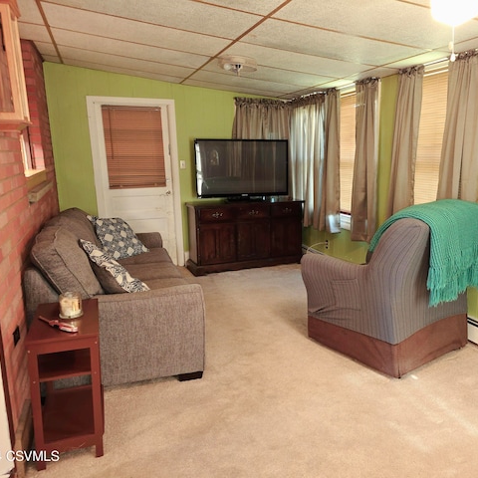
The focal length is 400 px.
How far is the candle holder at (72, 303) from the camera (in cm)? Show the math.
Edges: (69, 291), (69, 319)
Real span ≈ 13.3 cm
Span in pixels = 319 - 291 = 28 px
Distance = focal length × real span / span in pixels = 400 × 13.3 / 28 = 190.0 cm
